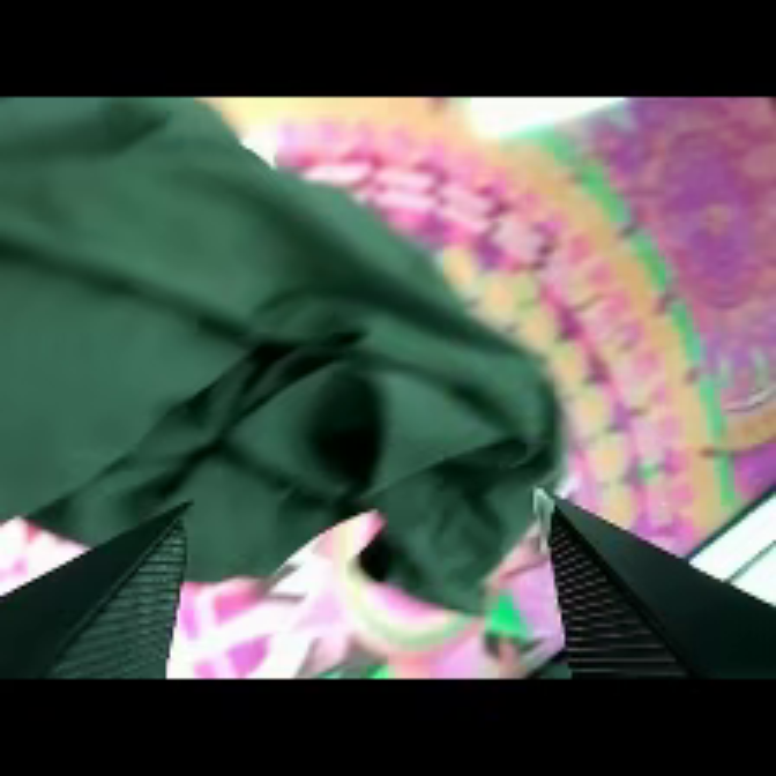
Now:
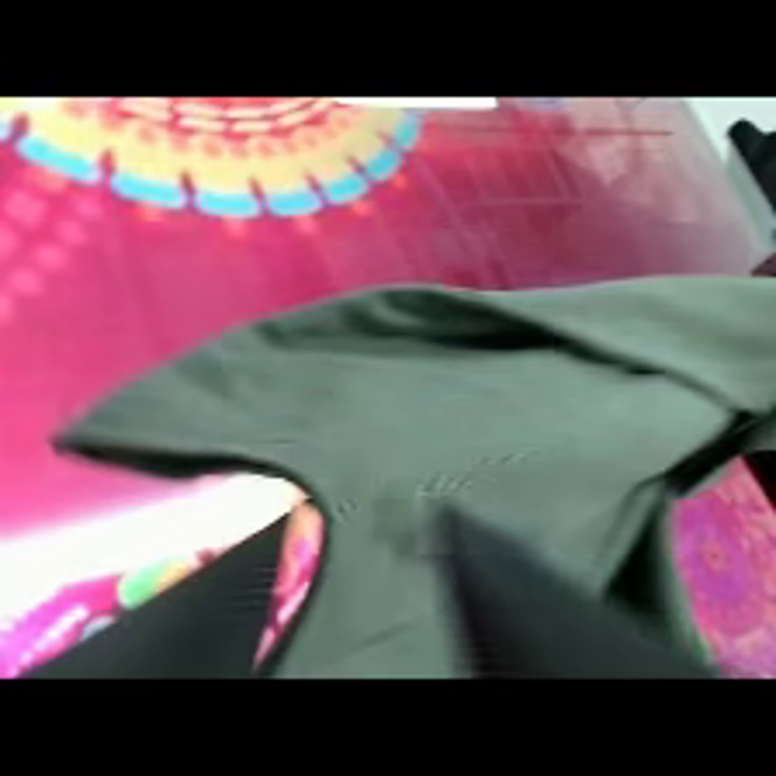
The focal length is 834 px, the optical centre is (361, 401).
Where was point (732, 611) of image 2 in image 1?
[741, 278]
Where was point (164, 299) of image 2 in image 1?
out of view
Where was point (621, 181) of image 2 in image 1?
out of view
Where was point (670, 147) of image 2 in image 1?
out of view
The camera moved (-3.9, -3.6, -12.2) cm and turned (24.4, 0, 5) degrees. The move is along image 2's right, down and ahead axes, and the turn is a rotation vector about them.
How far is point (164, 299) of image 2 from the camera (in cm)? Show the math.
Same point in image 1: out of view, so can't triangulate
Depth by eye ≈ 59.6 cm
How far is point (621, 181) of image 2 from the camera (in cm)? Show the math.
Same point in image 1: out of view, so can't triangulate
Depth by eye ≈ 101.7 cm
